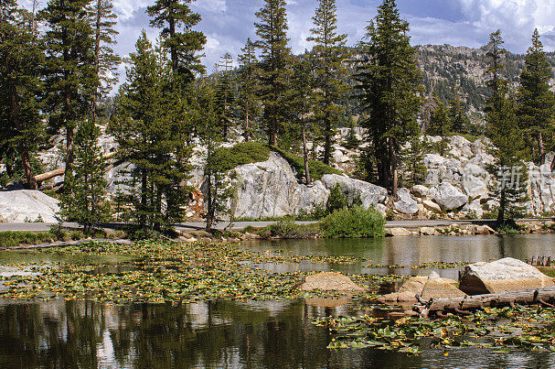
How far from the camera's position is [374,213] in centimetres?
4346

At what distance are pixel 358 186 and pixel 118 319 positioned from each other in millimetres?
39555

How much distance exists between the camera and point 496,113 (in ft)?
229

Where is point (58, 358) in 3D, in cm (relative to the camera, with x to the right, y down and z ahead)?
(-453, 361, 1081)

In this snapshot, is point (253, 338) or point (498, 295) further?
point (498, 295)

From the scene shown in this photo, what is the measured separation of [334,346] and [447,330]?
3122 mm

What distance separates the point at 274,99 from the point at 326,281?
37762 millimetres

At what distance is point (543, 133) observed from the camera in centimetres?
6895

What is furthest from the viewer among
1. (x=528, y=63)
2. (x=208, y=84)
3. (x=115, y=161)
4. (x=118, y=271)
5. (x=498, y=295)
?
(x=528, y=63)

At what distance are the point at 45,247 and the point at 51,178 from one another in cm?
2392

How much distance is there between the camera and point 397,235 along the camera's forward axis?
44146 mm

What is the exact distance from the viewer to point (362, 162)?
61162 mm

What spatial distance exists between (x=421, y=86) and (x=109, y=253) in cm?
3911

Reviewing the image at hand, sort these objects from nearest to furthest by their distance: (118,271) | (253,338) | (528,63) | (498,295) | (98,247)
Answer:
(253,338)
(498,295)
(118,271)
(98,247)
(528,63)

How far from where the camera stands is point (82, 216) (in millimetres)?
33502

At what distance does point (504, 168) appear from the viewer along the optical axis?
5035cm

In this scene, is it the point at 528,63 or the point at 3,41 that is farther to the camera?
the point at 528,63

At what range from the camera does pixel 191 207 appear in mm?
47309

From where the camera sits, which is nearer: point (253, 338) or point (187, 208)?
point (253, 338)

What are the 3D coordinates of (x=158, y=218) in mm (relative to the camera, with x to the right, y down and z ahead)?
(-8096, 2304, 35088)

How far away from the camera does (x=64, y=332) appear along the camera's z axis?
41.9ft

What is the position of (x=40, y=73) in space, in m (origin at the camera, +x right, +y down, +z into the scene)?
(-20.25, -9.49, 44.28)

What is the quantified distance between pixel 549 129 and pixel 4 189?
6653 centimetres
